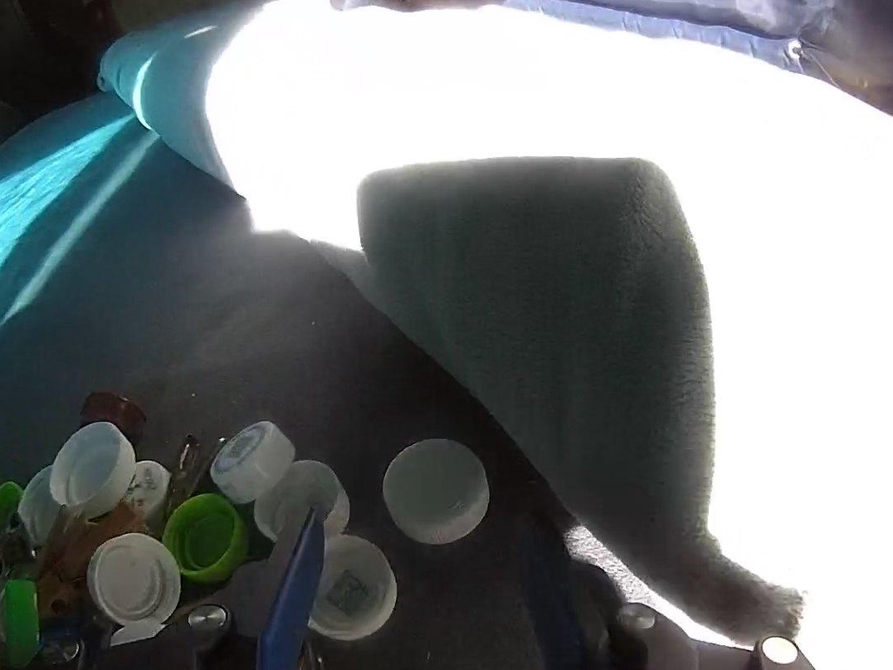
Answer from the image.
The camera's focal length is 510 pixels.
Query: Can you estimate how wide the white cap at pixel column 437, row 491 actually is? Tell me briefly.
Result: That'd be about 0.032 metres.
